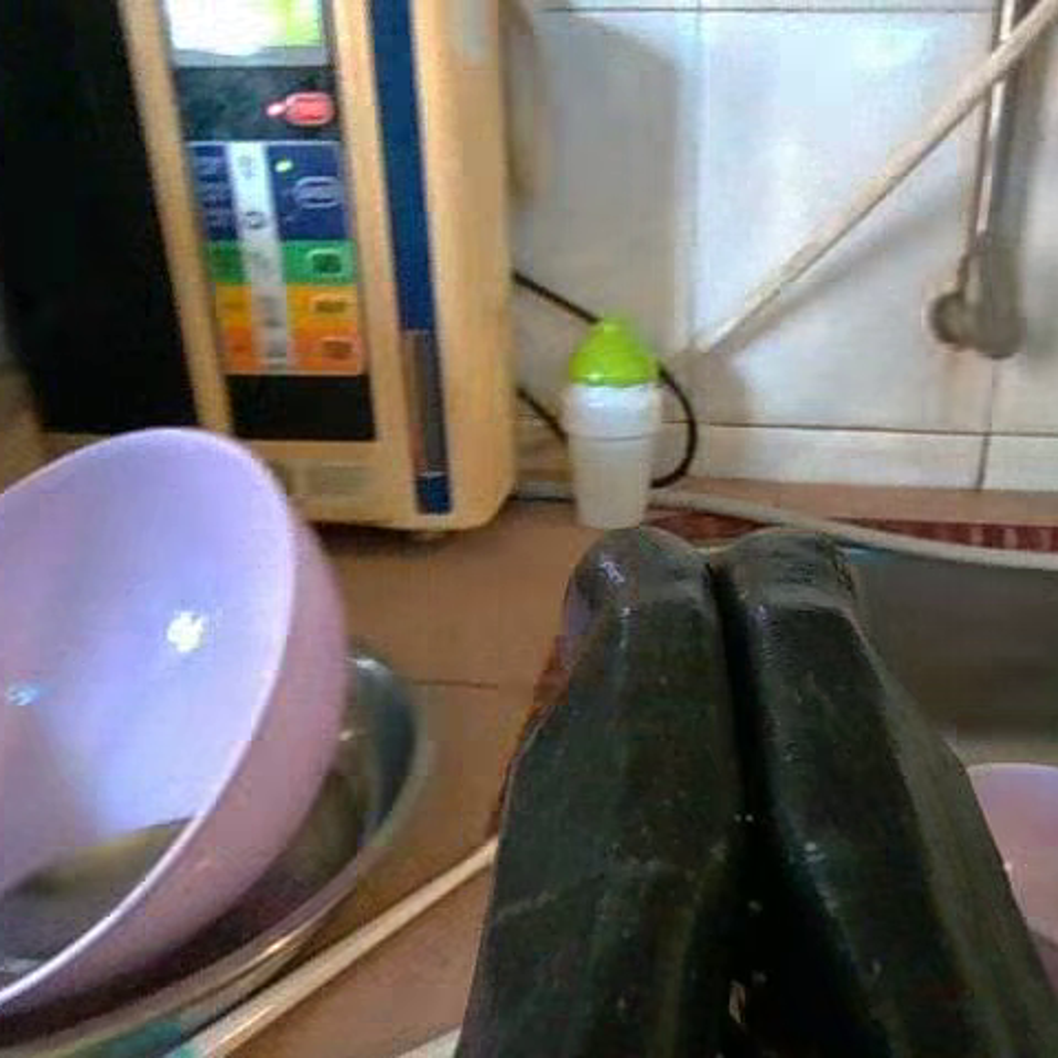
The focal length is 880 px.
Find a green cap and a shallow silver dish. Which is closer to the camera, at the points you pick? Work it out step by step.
Green cap: pixel (613, 353), depth ~ 45.6 cm
Shallow silver dish: pixel (364, 805), depth ~ 24.1 cm
Compare the depths: 24.1 < 45.6
Answer: shallow silver dish
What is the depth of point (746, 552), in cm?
9.3
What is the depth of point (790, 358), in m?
0.547
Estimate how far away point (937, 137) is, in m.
0.439
